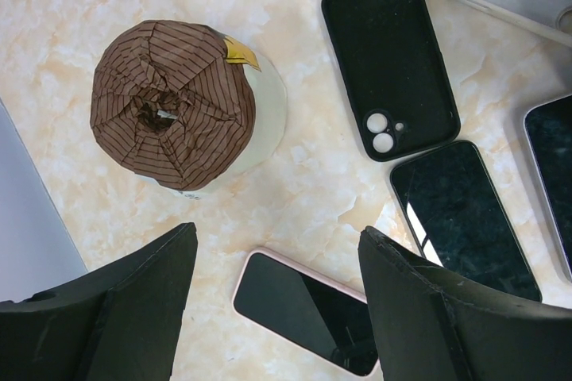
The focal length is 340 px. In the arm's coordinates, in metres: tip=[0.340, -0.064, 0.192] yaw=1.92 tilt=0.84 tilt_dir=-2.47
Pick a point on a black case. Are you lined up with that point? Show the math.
Black case: at (381, 33)
Where the gripper would land if it went straight down: (336, 197)
Error right in the image ≈ 0.036 m
Error up in the image ≈ 0.137 m
Image right, in the arm's axes = (cos(yaw), sin(yaw)) = (cos(1.92), sin(1.92)) = (-0.342, 0.940)
Image up, in the arm's axes = (-sin(yaw), cos(yaw)) = (-0.940, -0.342)
Move = error right × image right + error up × image up = 0.036 × (-0.342, 0.940) + 0.137 × (-0.940, -0.342) = (-0.141, -0.013) m
Target = tip + move = (0.340, -0.064) + (-0.141, -0.013) = (0.199, -0.077) m
Distance to move = √((-0.141)² + (-0.013)²) = 0.142 m
Lined up (within 0.02 m)? 0.142 ≥ 0.02, so no
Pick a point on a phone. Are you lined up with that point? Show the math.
Phone: at (288, 298)
Where the gripper would land if it went straight down: (336, 197)
Error right in the image ≈ -0.043 m
Error up in the image ≈ -0.099 m
Image right, in the arm's axes = (cos(yaw), sin(yaw)) = (cos(1.92), sin(1.92)) = (-0.342, 0.940)
Image up, in the arm's axes = (-sin(yaw), cos(yaw)) = (-0.940, -0.342)
Move = error right × image right + error up × image up = -0.043 × (-0.342, 0.940) + (-0.099) × (-0.940, -0.342) = (0.108, -0.007) m
Target = tip + move = (0.340, -0.064) + (0.108, -0.007) = (0.448, -0.071) m
Distance to move = √(0.108² + (-0.007)²) = 0.108 m
Lined up (within 0.02 m)? 0.108 ≥ 0.02, so no
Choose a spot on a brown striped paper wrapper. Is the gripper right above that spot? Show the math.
Brown striped paper wrapper: at (180, 97)
Where the gripper would land if it went straight down: (336, 197)
Error right in the image ≈ -0.080 m
Error up in the image ≈ 0.072 m
Image right, in the arm's axes = (cos(yaw), sin(yaw)) = (cos(1.92), sin(1.92)) = (-0.342, 0.940)
Image up, in the arm's axes = (-sin(yaw), cos(yaw)) = (-0.940, -0.342)
Move = error right × image right + error up × image up = -0.080 × (-0.342, 0.940) + 0.072 × (-0.940, -0.342) = (-0.040, -0.100) m
Target = tip + move = (0.340, -0.064) + (-0.040, -0.100) = (0.300, -0.164) m
Distance to move = √((-0.040)² + (-0.100)²) = 0.108 m
Lined up (within 0.02 m)? 0.108 ≥ 0.02, so no
